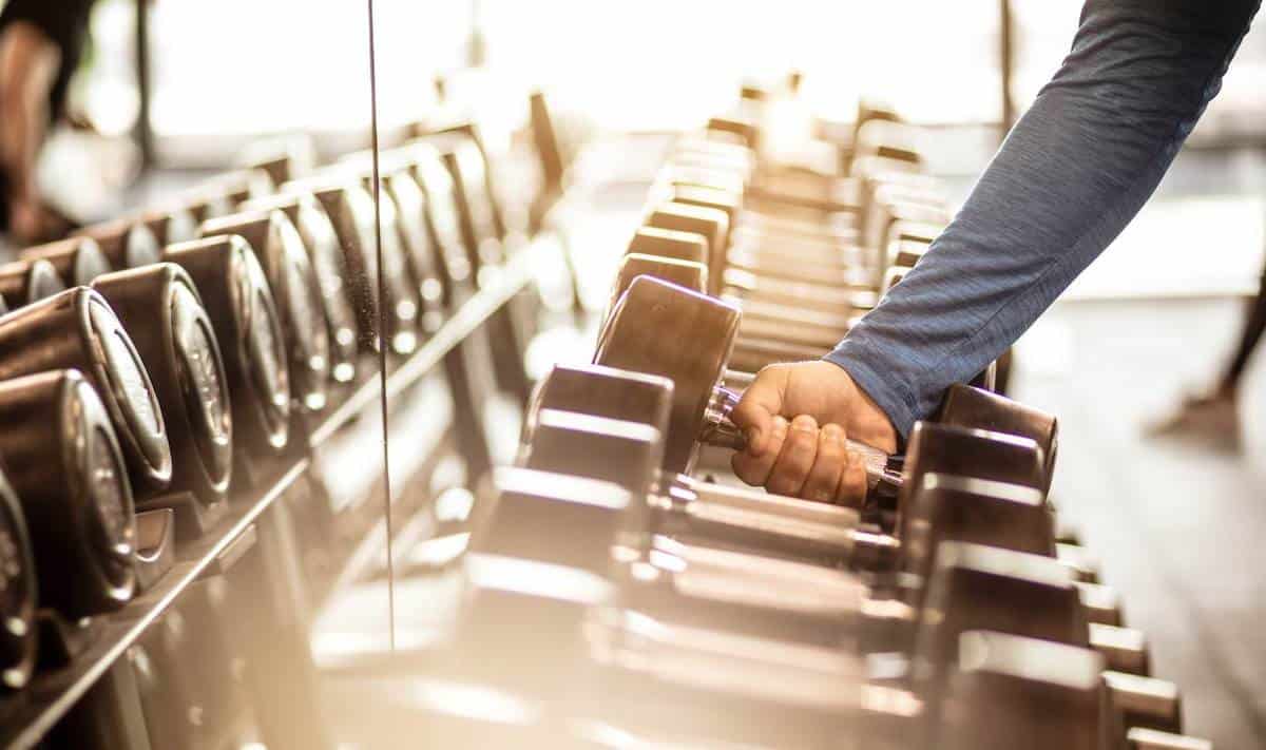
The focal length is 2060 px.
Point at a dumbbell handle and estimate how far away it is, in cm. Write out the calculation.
Location: (736, 440)
Edges: (704, 411), (899, 475)
Apparent size = √((899 - 704)² + (475 - 411)²) = 205 px
Physical size ≈ 13.0 cm
Depth = focal length · physical size / apparent size = 2060 · 13.0 / 205 = 130.6 cm
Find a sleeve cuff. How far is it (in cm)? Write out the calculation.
Location: (875, 384)
Edges: (840, 342), (913, 427)
Apparent size = √((913 - 840)² + (427 - 342)²) = 112 px
Physical size ≈ 7.2 cm
Depth = focal length · physical size / apparent size = 2060 · 7.2 / 112 = 132.4 cm
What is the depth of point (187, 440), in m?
1.492
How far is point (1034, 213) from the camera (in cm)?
131.2
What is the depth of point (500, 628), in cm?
97.1
